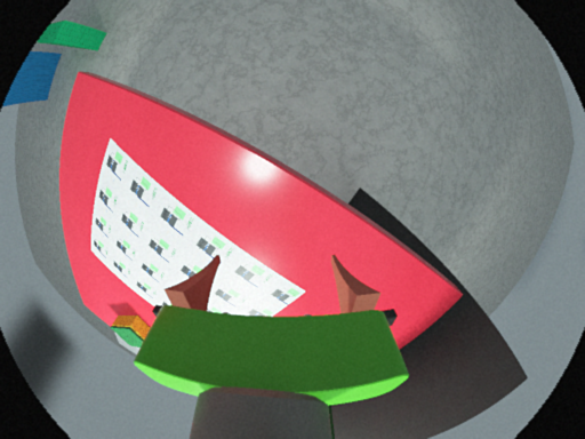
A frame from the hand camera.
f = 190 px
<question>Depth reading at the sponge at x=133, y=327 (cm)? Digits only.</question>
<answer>23.6</answer>
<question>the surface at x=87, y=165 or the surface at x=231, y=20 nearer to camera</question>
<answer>surface at x=87, y=165</answer>
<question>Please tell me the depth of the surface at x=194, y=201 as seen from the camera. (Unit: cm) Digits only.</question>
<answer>17.2</answer>
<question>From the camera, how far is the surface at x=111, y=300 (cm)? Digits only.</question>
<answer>25.3</answer>
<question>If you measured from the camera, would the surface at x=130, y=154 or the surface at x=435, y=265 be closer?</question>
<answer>surface at x=130, y=154</answer>
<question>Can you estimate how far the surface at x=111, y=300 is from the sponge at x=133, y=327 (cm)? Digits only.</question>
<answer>8.7</answer>
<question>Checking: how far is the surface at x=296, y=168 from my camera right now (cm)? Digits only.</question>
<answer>95.3</answer>
